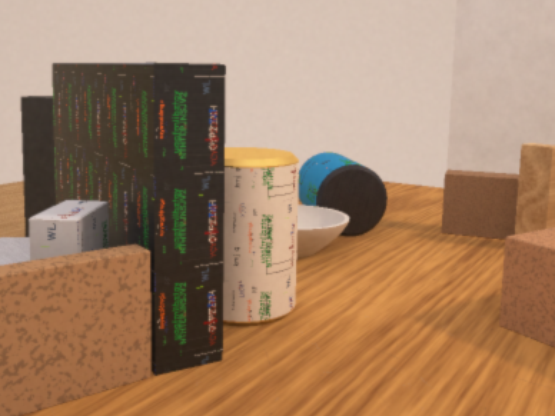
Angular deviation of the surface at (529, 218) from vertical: 0°
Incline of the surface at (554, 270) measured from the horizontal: 90°
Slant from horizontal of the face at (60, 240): 90°
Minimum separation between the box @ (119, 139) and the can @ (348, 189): 21.2 cm
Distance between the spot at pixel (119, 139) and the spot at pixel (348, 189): 32.2 cm
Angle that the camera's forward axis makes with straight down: 78°
